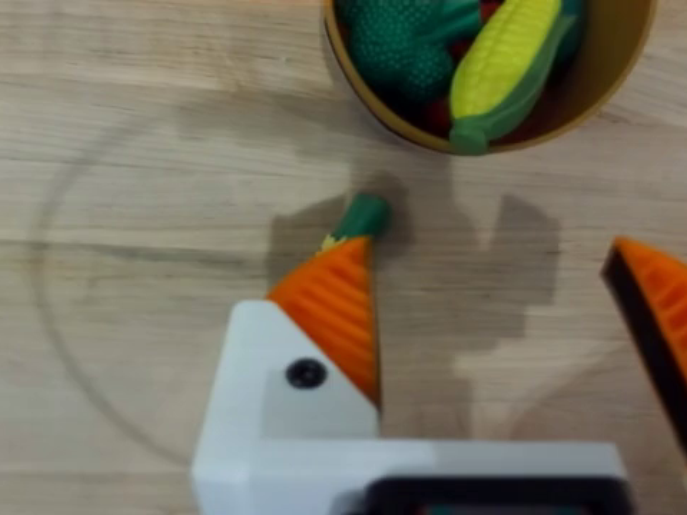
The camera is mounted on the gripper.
i need the depth for point x=128, y=288
Answer: The camera is 28.9 centimeters from point x=128, y=288.
i need the depth for point x=517, y=305
Answer: The camera is 30.1 centimeters from point x=517, y=305.
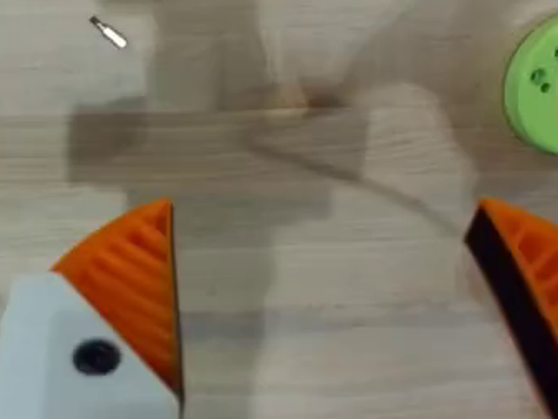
i need the depth for the small screw seen at x=108, y=34
Answer: The camera is 34.8 centimeters from the small screw seen at x=108, y=34.
i need the depth for point x=381, y=5
Answer: The camera is 39.5 centimeters from point x=381, y=5.
